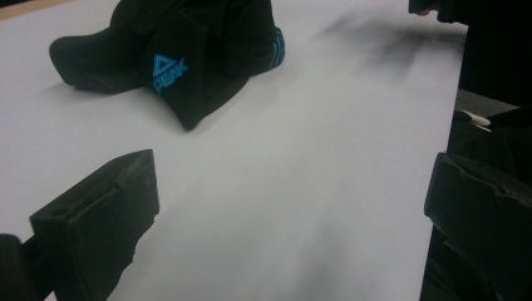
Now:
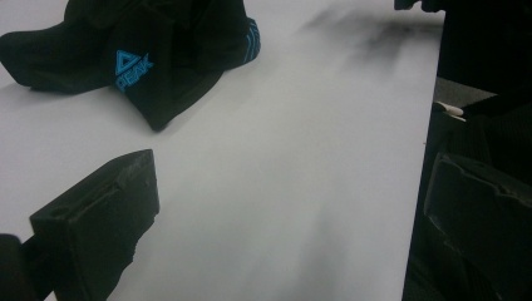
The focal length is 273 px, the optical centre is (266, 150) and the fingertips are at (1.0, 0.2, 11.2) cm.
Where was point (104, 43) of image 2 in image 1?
[144, 47]
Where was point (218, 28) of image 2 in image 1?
[248, 36]
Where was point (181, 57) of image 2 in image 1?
[212, 62]
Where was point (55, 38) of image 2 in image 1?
[101, 42]
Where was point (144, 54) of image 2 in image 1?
[180, 58]
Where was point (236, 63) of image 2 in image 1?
[262, 69]
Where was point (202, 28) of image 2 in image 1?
[233, 35]
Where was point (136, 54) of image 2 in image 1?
[172, 58]
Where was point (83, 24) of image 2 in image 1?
[126, 30]
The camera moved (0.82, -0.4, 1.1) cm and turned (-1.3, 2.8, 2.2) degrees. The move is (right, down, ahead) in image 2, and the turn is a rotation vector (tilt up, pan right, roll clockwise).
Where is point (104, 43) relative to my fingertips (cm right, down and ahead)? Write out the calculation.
Same point in image 1: (144, 47)
Lens distortion: small
Corrected for the turn = (144, 47) rotated by (1.3, -2.8, -2.2) degrees = (122, 42)
Disparity in x = 122 - 104 = 18 px
Pixels from centre = 122 - 266 = -144 px
Depth = (focal length * move right - pixels from centre * move ahead) / disparity = (273 * 0.82 - (-144) * 1.1) / 18 = (223.86 - (-158.4)) / 18 = 382.26 / 18 = 21.2 cm
Right of the camera ~ -12.7 cm
Down from the camera ~ -8.4 cm
From the fingertips = (right, down, depth) - fingertips = (-12.7, -8.4, 21.2) - (1.0, 0.2, 11.2) = (-13.7, -8.6, 10.0) cm
Would closing now pinch that exact spot? no
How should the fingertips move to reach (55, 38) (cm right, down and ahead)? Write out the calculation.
Same point in image 1: (101, 42)
Lens distortion: small
Corrected for the turn = (101, 42) rotated by (1.3, -2.8, -2.2) degrees = (76, 38)
Disparity in x = 76 - 55 = 21 px
Pixels from centre = 76 - 266 = -190 px
Depth = (focal length * move right - pixels from centre * move ahead) / disparity = (273 * 0.82 - (-190) * 1.1) / 21 = (223.86 - (-209)) / 21 = 432.86 / 21 = 20.6 cm
Right of the camera ~ -16.0 cm
Down from the camera ~ -8.6 cm
From the fingertips = (right, down, depth) - fingertips = (-16.0, -8.6, 20.6) - (1.0, 0.2, 11.2) = (-17.0, -8.8, 9.4) cm
Would closing now pinch that exact spot? no
